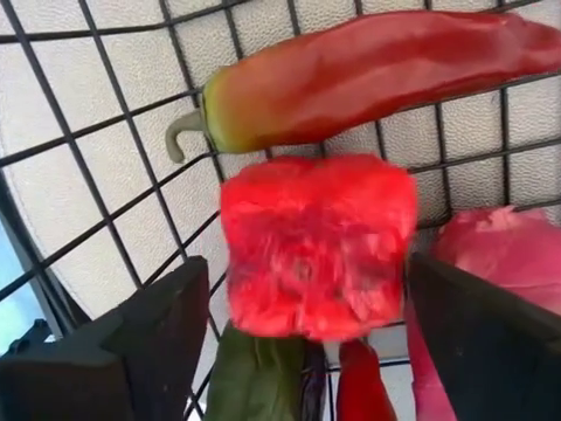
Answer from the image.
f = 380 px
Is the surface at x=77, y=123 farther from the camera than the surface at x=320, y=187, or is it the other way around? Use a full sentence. Looking at the surface at x=77, y=123 and the surface at x=320, y=187, the one further back is the surface at x=77, y=123.
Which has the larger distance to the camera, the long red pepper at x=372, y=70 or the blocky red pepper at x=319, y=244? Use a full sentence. For the long red pepper at x=372, y=70 versus the blocky red pepper at x=319, y=244, the deeper object is the long red pepper.
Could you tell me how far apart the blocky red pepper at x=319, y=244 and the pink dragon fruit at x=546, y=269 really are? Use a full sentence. The distance of the blocky red pepper at x=319, y=244 from the pink dragon fruit at x=546, y=269 is about 7.4 centimeters.
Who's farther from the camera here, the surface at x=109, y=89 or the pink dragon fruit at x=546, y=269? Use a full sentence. Between the pink dragon fruit at x=546, y=269 and the surface at x=109, y=89, the one that lies farther from the camera is the surface at x=109, y=89.
